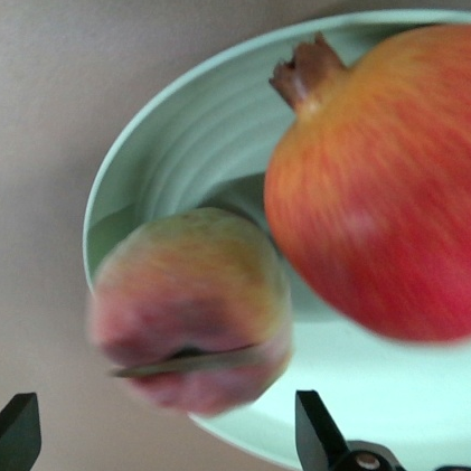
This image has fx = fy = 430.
> Please give distance of the pomegranate located at [417, 185] from the peach located at [191, 308].
(1) 13.3cm
(2) 8.3cm
(3) 21.3cm
(4) 5.1cm
2
> Can you tell whether the peach located at [191, 308] is broader than 20cm?
(1) No
(2) Yes
1
